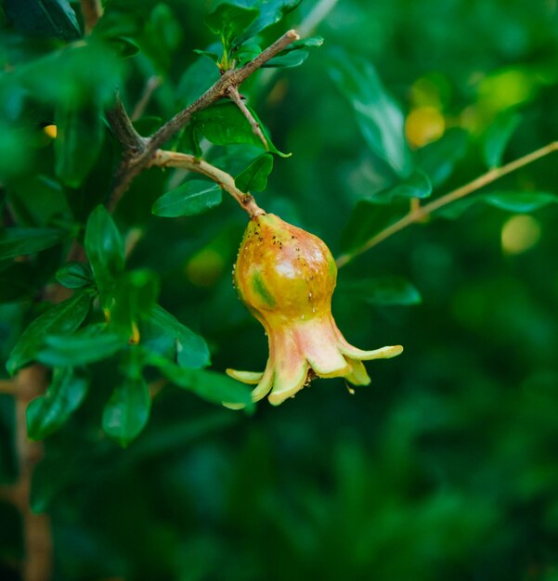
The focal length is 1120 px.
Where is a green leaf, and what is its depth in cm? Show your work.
Location: (373, 109)
Edges: (339, 51), (408, 174)
Apparent size = √((408 - 339)² + (174 - 51)²) = 141 px
Physical size ≈ 4.5 cm
Depth = focal length · physical size / apparent size = 1120 · 4.5 / 141 = 35.7 cm
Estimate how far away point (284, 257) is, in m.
0.265
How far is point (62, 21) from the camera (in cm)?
25.5
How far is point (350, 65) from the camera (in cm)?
35.7
